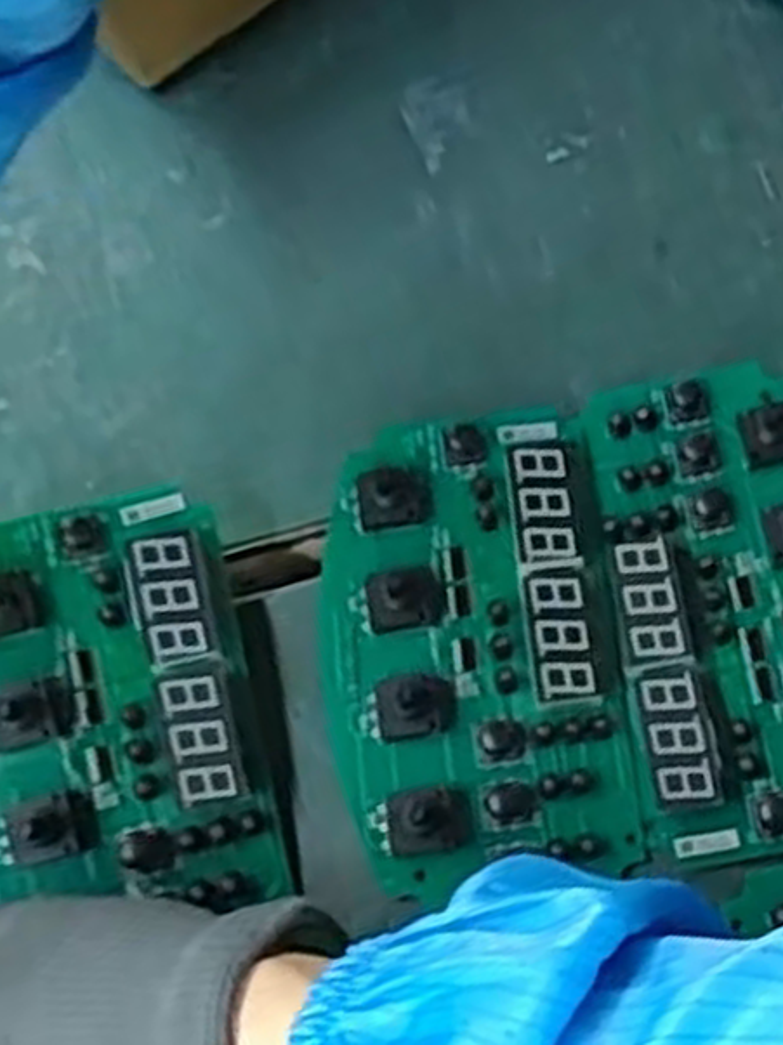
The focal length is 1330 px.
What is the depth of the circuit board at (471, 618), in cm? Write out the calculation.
Opposite edges: (389, 430), (448, 895)
Real size ≈ 13.9 cm
Size in the image = √((448 − 389)² + (895 − 430)²) = 469 px
Distance = focal length × real size ÷ size in the image = 1330 × 13.9 ÷ 469 = 39.4 cm
